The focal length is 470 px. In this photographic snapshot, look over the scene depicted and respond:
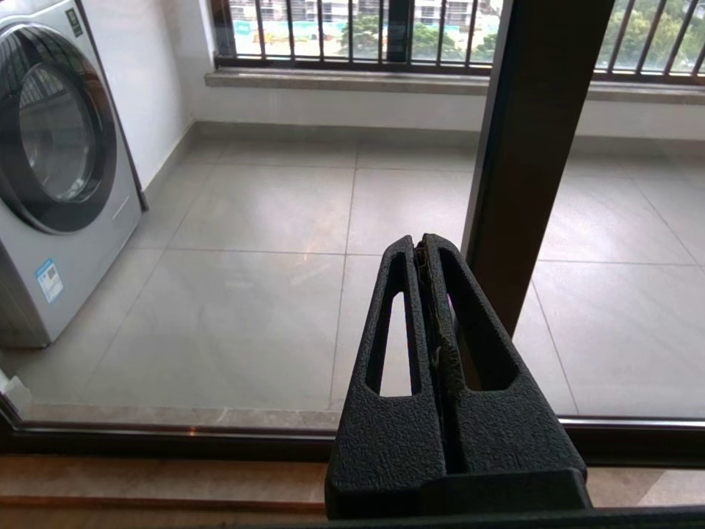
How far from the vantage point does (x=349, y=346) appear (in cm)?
128.9

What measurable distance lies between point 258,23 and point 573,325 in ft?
5.94

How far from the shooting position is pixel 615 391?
1.19 m

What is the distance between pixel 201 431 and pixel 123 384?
0.28 m

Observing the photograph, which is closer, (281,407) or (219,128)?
(281,407)

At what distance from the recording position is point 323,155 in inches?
81.45

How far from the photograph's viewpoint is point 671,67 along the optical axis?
6.680ft

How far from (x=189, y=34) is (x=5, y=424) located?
63.56 inches

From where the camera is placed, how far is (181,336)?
4.354 ft

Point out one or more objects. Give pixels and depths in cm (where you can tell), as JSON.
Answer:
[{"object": "dark stile", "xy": [534, 148], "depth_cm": 54.1}, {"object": "glass", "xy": [240, 294]}, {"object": "floor track", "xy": [131, 441], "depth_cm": 105.9}]

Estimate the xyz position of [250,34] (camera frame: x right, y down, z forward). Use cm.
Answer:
(-46.3, -102.7, 215.2)

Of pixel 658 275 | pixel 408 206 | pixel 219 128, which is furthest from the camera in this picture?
pixel 219 128

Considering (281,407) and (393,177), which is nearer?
(281,407)

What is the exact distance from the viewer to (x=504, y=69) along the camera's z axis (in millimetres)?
505

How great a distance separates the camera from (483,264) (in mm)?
660

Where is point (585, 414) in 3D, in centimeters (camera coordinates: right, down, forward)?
(56.7, 36.6, 113.1)

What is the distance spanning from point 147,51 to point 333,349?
1.32m

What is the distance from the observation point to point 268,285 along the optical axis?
1.49 m
